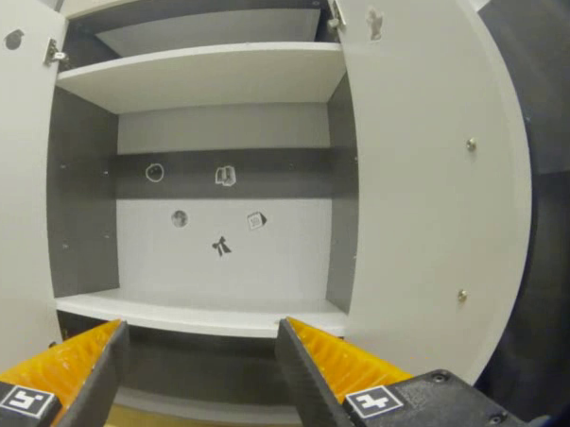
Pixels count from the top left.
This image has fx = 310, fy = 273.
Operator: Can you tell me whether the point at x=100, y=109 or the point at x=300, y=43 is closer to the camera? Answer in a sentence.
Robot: It looks like the point at x=300, y=43 is nearer.
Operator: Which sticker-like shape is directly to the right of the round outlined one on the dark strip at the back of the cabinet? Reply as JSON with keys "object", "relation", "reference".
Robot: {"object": "squarish white-outlined shape", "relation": "right of", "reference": "round outlined shape"}
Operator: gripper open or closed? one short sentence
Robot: The gripper is open.
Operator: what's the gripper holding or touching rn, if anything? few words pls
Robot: nothing, it's empty
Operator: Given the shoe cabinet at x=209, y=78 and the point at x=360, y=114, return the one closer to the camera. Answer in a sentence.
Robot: The point at x=360, y=114 is nearer.
